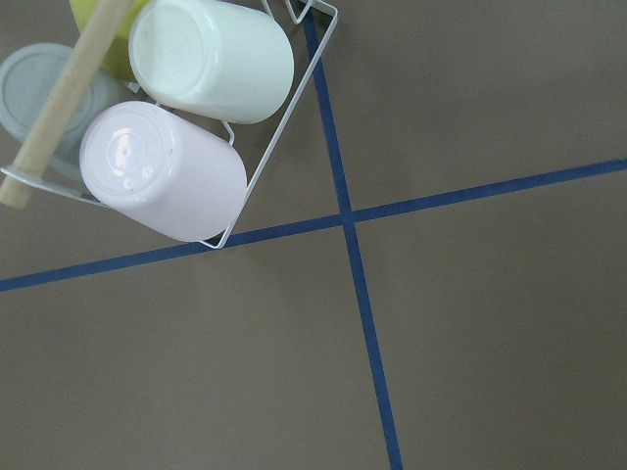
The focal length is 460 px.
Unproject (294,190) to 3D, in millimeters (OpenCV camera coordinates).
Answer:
(-17, -41, 391)

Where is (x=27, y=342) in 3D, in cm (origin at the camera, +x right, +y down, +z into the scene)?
(-24.9, 9.1, 39.5)

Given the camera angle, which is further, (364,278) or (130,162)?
(364,278)

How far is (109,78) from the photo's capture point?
0.259 meters

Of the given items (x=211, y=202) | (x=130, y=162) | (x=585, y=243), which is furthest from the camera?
(x=585, y=243)

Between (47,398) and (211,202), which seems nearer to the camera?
(211,202)

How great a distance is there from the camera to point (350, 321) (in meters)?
0.384

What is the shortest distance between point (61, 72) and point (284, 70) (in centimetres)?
12.8

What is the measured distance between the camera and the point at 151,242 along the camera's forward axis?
0.395 m

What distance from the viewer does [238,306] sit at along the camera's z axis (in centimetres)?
38.9

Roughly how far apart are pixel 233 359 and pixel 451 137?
0.866 feet

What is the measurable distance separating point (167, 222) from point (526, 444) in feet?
1.092

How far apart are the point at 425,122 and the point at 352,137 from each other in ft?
0.209

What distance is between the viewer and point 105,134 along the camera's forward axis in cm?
23.6

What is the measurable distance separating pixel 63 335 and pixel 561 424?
1.399ft

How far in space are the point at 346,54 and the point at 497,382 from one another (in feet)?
1.001

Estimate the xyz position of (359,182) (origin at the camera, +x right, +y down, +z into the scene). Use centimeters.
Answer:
(3.8, -4.7, 38.9)

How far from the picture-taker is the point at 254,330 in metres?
0.387

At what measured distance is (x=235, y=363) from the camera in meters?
0.386

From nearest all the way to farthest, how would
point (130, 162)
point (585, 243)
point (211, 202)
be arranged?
1. point (130, 162)
2. point (211, 202)
3. point (585, 243)

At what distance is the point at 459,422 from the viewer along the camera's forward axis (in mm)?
376

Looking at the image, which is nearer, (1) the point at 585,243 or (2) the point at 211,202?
(2) the point at 211,202

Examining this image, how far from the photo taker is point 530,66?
387mm
